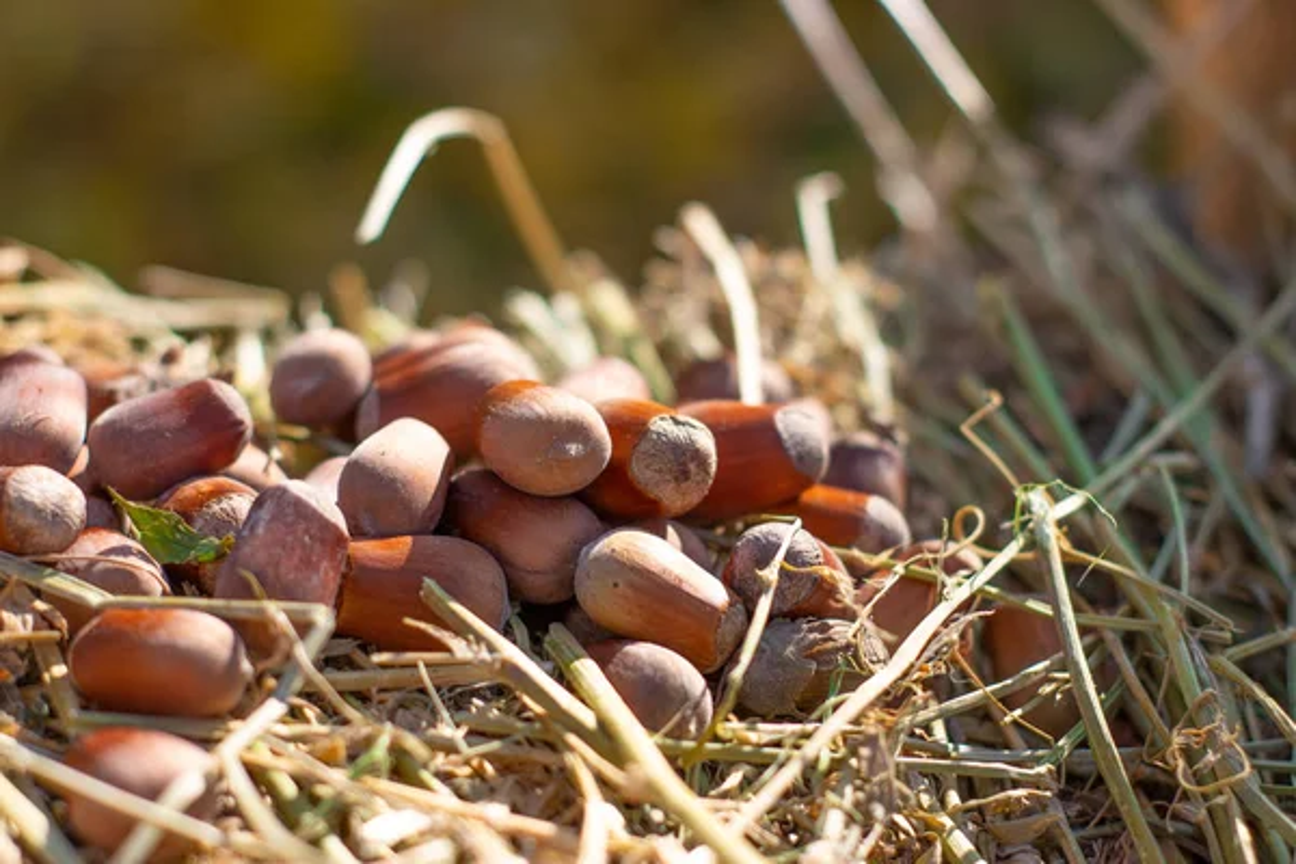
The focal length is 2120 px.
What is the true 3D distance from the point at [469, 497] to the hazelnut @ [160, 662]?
0.053 m
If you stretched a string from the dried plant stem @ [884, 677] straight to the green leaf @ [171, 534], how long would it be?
0.093 m
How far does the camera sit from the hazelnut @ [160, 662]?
0.247 m
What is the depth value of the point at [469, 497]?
0.285 m
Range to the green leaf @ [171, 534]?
0.271 m
